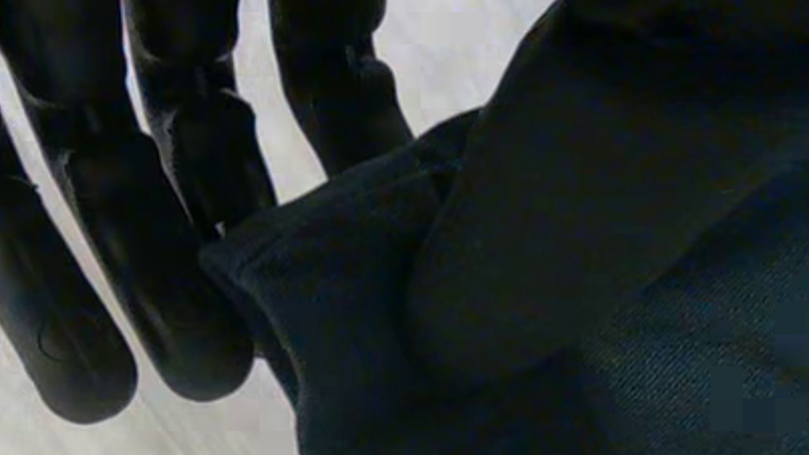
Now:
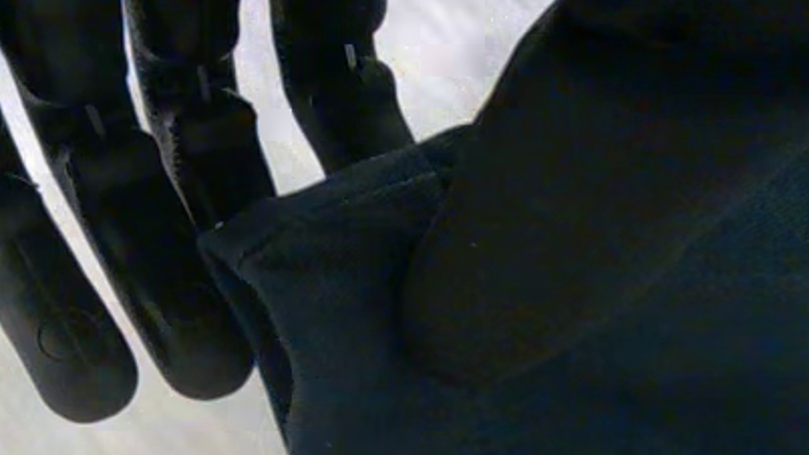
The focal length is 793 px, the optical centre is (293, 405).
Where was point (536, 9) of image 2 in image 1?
out of view
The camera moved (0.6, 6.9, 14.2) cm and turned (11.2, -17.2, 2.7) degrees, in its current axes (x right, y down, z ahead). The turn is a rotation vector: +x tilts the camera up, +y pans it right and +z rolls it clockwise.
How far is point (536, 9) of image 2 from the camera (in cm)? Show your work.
Match in image 1: out of view, so can't triangulate
Estimated depth ~ 71.6 cm
